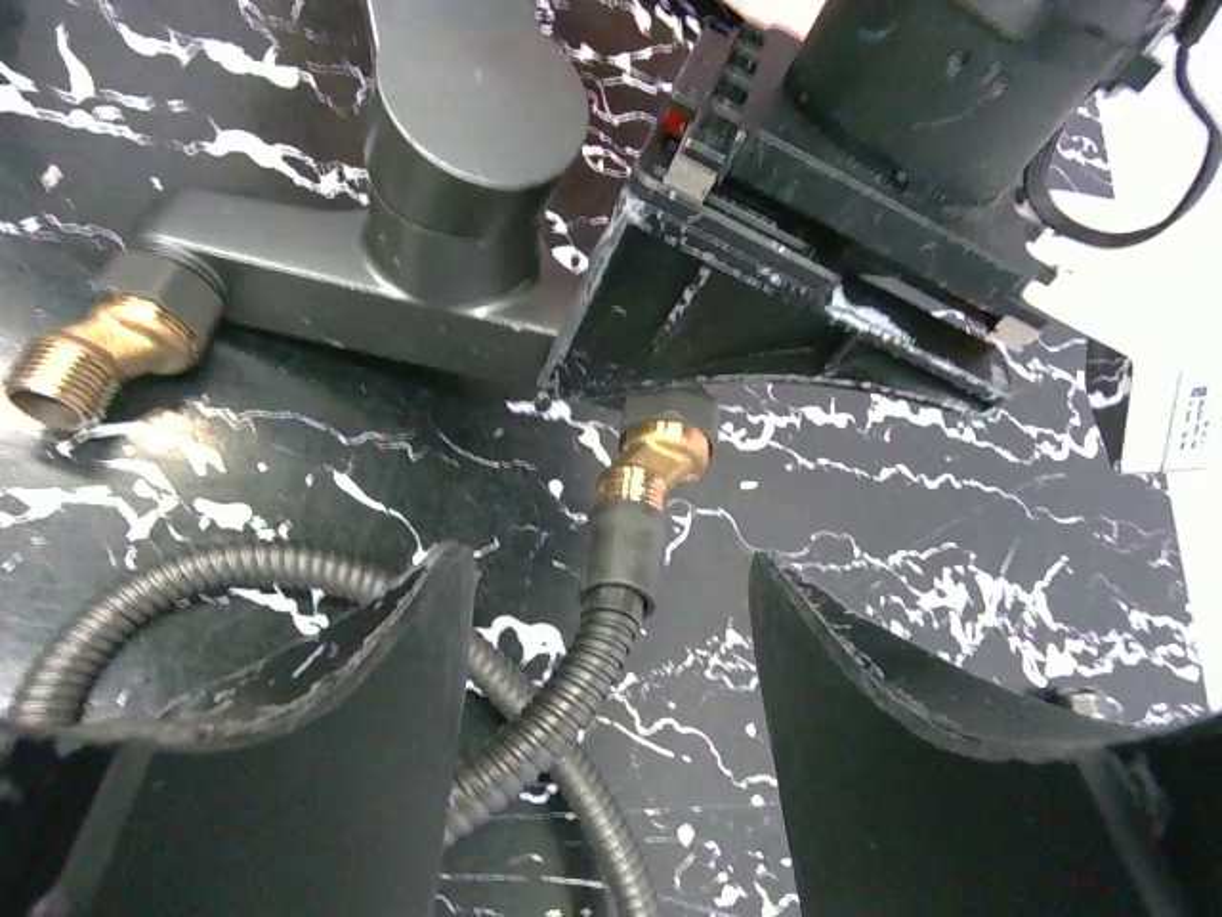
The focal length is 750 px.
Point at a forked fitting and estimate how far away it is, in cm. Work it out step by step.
Location: (149, 325)
Endpoints: (44, 425), (193, 272)
Span in the image = √((193 − 44)² + (425 − 272)²) = 214 px
Real span ≈ 5.4 cm
Distance = focal length × real span ÷ span in the image = 750 × 5.4 ÷ 214 = 18.9 cm
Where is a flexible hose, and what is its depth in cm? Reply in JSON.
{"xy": [52, 692], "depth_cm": 18.8}
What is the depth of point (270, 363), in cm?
23.6
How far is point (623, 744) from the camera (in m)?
0.27
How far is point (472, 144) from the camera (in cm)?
16.7
